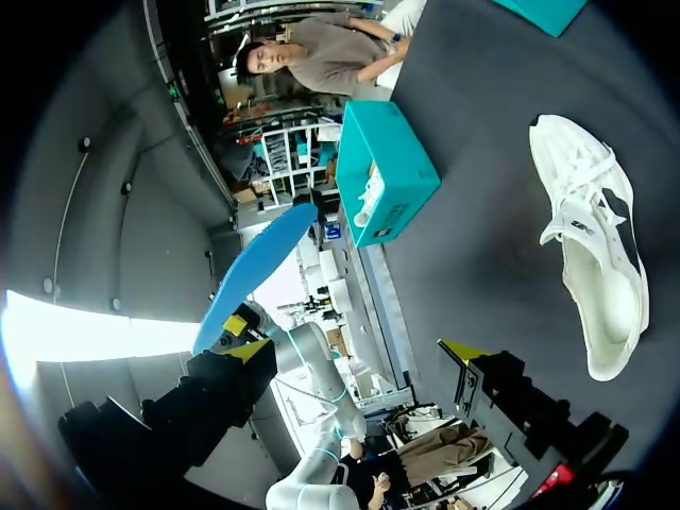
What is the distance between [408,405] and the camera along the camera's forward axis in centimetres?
198.1

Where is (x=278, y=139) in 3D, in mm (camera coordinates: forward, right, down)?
(2981, -1221, -1910)

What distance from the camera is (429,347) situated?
0.677 m

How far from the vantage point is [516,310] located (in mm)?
311

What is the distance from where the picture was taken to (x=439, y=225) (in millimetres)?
501

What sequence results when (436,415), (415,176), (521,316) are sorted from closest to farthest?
(521,316) < (415,176) < (436,415)

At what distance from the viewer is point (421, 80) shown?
1.214ft

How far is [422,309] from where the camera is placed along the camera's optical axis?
682 millimetres

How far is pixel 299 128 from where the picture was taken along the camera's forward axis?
9.381 feet

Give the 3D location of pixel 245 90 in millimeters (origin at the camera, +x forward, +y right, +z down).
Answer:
(3662, -2638, -4064)

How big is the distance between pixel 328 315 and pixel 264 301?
161.5 centimetres

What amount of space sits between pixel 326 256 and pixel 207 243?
3.853 m

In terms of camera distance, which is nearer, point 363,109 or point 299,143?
point 363,109

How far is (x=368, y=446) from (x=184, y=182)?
6.255 m

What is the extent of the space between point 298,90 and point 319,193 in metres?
3.103

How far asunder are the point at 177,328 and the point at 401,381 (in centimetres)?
207.1

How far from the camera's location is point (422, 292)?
0.660m

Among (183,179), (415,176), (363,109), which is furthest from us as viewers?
(183,179)

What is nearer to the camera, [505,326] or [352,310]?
[505,326]

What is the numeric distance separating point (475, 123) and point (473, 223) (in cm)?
19.1

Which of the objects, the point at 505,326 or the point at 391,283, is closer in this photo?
the point at 505,326

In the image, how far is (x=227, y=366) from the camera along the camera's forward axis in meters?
0.071

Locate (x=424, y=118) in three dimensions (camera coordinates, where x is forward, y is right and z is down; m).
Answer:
(0.421, 0.155, -0.329)
